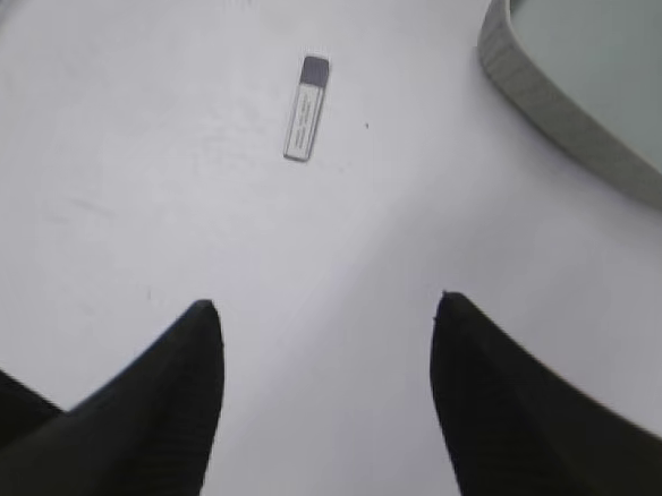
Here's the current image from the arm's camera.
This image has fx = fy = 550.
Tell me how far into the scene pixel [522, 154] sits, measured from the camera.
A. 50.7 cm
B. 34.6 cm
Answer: B
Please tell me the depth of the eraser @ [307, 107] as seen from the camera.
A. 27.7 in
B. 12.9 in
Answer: B
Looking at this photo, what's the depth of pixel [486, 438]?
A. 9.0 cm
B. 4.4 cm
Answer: A
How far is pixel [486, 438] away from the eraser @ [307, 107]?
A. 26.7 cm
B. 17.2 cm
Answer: A
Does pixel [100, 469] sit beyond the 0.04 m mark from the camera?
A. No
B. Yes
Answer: B
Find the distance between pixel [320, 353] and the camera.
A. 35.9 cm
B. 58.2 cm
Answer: A
